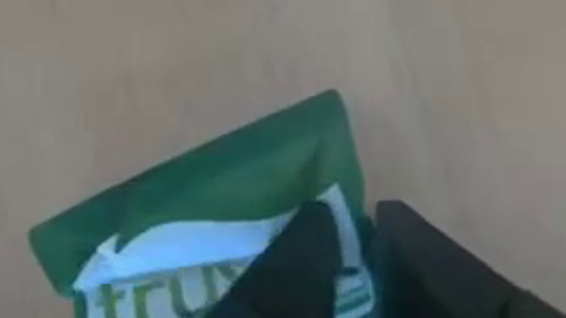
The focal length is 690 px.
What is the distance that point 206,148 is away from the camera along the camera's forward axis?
4.35 inches

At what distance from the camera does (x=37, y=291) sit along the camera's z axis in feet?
0.373

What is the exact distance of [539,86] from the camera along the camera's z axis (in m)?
0.112

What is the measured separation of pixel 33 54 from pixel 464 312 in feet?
0.278

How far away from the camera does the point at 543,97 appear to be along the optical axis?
11.2 centimetres

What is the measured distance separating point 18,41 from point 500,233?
0.087m

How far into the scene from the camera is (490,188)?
0.111 meters

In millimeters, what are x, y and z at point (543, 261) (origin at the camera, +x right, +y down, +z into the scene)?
(41, 16, 109)

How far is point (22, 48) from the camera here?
0.119 metres

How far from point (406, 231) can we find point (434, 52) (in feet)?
0.113

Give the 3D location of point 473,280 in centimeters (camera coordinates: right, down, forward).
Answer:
(2.1, 1.4, 7.9)

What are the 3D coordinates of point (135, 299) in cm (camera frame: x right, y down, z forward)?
(-2.1, 2.0, 10.2)

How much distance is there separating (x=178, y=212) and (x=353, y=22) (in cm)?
4.3

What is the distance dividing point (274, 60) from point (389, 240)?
0.127ft

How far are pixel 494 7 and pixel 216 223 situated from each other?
58 millimetres

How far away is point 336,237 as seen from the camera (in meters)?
0.095

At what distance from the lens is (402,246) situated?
9.0 centimetres

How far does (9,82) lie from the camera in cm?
11.9
